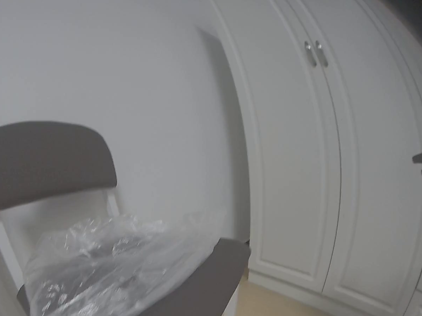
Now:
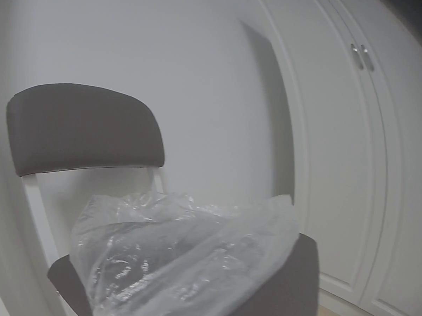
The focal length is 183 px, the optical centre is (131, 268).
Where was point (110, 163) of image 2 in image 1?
[63, 193]
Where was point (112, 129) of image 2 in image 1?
[62, 161]
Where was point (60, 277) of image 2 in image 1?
[24, 301]
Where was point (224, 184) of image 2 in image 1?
[180, 192]
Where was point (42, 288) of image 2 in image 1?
[17, 306]
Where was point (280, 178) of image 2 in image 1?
[239, 178]
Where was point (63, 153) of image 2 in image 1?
[20, 191]
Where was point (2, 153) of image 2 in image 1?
out of view
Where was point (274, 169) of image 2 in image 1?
[231, 171]
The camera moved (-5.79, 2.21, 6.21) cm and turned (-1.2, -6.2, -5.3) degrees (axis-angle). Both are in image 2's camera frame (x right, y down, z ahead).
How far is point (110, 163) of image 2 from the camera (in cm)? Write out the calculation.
In image 1: (63, 193)
Lens distortion: too large to triangulate
Depth ≈ 36.2 cm
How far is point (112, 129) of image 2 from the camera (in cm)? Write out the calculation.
In image 1: (62, 161)
Lens distortion: too large to triangulate
Depth ≈ 33.9 cm
